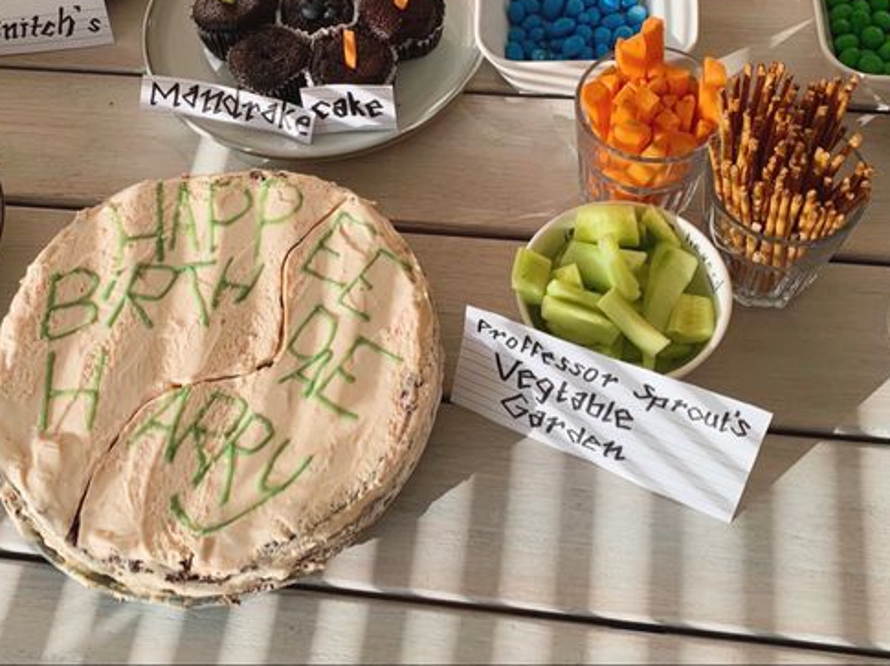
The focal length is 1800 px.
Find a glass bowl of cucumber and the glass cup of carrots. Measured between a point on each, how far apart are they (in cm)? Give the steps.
Glass bowl of cucumber: pixel (626, 285), depth ≈ 104.2 cm
Glass cup of carrots: pixel (646, 122), depth ≈ 109.6 cm
Offset across the image ≈ 9.8 cm
Depth offset = 109.6 − 104.2 = 5.4 cm
Distance = √(offset across the image² + depth offset²) = √(9.8² + 5.4²) = 11.2 cm
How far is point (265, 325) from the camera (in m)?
1.058
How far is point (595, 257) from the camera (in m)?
1.058
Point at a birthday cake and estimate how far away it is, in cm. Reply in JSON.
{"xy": [211, 384], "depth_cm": 104.3}
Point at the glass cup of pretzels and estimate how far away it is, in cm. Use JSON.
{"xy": [784, 182], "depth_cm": 102.4}
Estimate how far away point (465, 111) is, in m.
1.235
